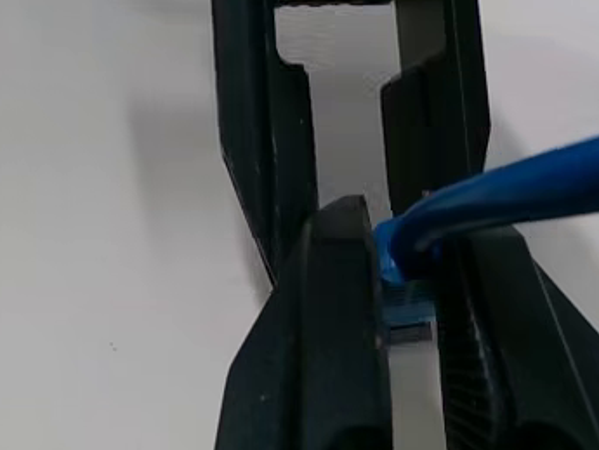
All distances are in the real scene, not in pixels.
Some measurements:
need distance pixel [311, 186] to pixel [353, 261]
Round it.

I'd say 4 cm.

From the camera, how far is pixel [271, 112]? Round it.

Looks like 11 cm.

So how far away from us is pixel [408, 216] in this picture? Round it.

8 cm or so.

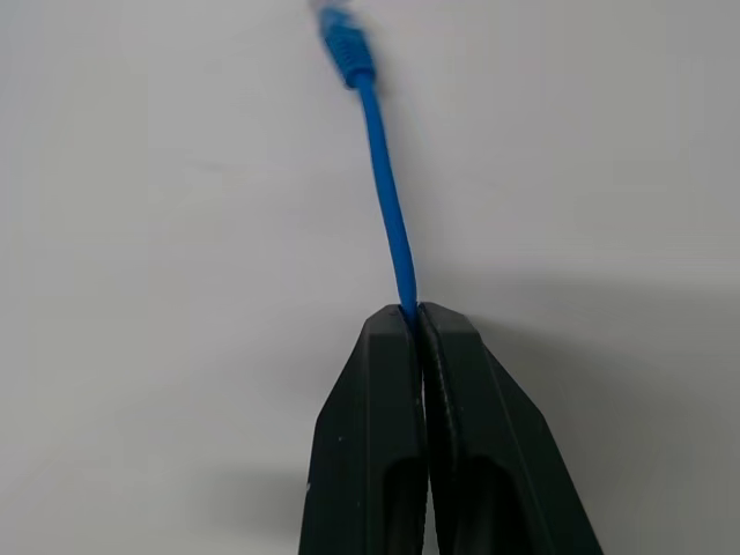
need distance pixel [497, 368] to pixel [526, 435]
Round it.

I'd say 1 cm.

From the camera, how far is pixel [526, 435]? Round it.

Looks like 6 cm.

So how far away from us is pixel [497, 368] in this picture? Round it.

7 cm or so.

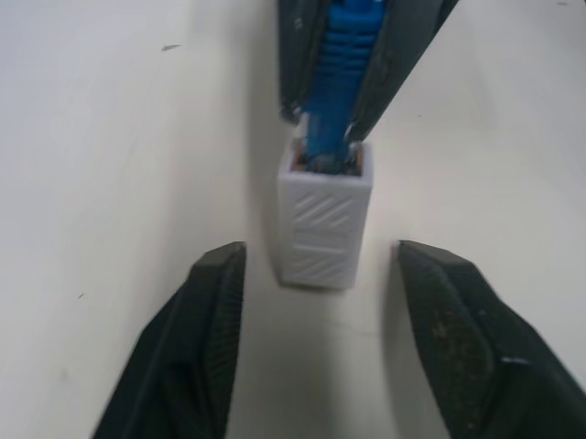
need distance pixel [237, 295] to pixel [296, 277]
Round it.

I'd say 2 cm.

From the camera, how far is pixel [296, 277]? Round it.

Looks like 10 cm.

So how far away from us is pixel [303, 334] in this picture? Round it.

10 cm or so.

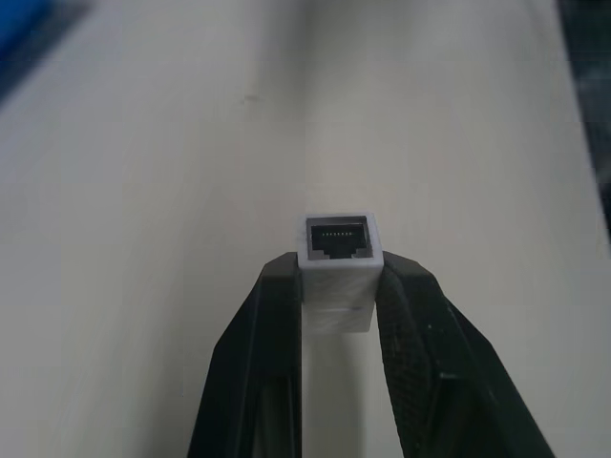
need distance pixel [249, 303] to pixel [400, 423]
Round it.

I'd say 4 cm.

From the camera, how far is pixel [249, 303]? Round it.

Looks like 7 cm.

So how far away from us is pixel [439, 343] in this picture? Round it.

6 cm or so.

